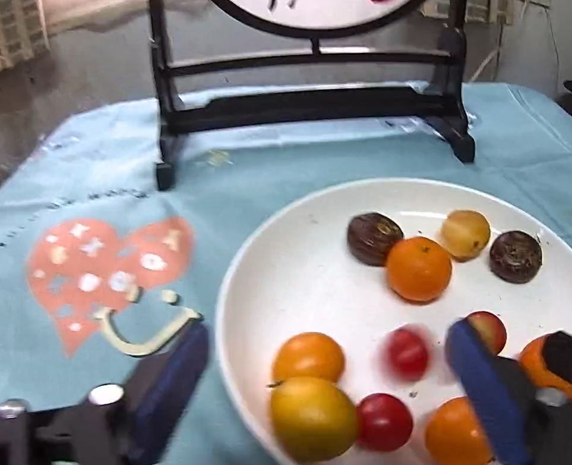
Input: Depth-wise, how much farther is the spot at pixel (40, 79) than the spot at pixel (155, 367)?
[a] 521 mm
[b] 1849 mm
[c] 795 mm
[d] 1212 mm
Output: c
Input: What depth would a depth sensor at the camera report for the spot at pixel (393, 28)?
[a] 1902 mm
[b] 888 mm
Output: b
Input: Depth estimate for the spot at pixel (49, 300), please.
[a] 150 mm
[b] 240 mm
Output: b
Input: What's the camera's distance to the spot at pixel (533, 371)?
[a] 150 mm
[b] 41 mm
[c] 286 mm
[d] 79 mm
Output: a
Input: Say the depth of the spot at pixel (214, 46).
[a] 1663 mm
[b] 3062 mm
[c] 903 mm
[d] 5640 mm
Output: c
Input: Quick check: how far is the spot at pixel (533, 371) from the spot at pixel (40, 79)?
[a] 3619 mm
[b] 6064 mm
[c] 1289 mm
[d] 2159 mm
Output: c
